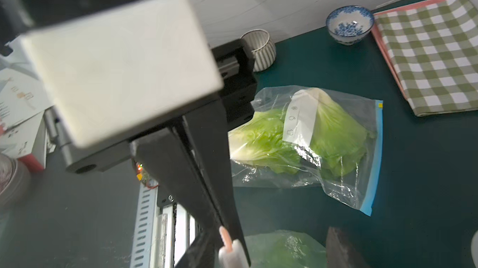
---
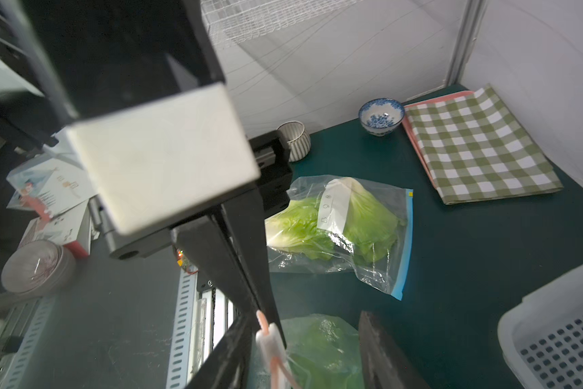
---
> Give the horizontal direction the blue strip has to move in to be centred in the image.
Left.
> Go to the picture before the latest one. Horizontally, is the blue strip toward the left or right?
Right.
